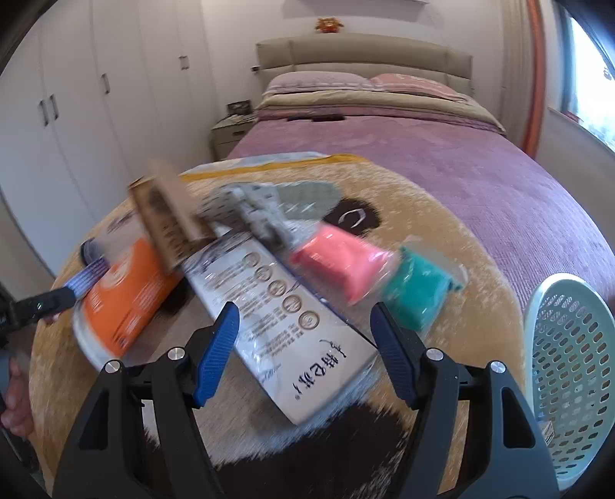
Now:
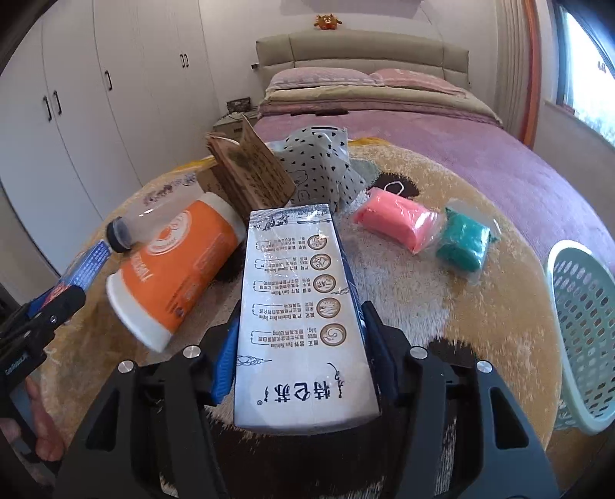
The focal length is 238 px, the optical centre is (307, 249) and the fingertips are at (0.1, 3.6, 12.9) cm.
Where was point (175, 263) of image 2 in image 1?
[119, 298]
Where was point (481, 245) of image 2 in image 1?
[432, 299]
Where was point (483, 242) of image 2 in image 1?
[437, 295]
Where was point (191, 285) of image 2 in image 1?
[132, 320]
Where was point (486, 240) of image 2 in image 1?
[443, 290]
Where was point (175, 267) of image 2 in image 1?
[119, 302]
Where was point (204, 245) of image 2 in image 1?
[142, 283]
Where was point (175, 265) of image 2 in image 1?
[119, 299]
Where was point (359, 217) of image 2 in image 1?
[297, 259]
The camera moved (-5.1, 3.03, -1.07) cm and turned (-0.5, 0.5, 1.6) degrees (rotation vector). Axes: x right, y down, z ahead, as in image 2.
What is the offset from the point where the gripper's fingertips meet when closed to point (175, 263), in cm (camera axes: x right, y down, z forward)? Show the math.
Same point in image 1: (119, 298)
Lens distortion: too large to triangulate
Depth by eye ≈ 14.3 cm
Right of the camera ≈ -8.9 cm
Down from the camera ≈ 1.0 cm
From the fingertips = (right, down, depth) - fingertips = (-8.9, 1.0, 14.3) - (0.1, 3.6, 12.9) = (-9.0, -2.6, 1.4) cm
Between the fingers? no
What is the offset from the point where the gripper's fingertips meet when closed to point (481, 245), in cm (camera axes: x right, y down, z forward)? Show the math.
Same point in image 1: (432, 299)
Lens distortion: too large to triangulate
Depth by eye ≈ 13.9 cm
Right of the camera ≈ 12.7 cm
Down from the camera ≈ -0.3 cm
From the fingertips = (right, down, depth) - fingertips = (12.7, -0.3, 13.9) - (0.1, 3.6, 12.9) = (12.6, -3.9, 1.0) cm
Between the fingers? no
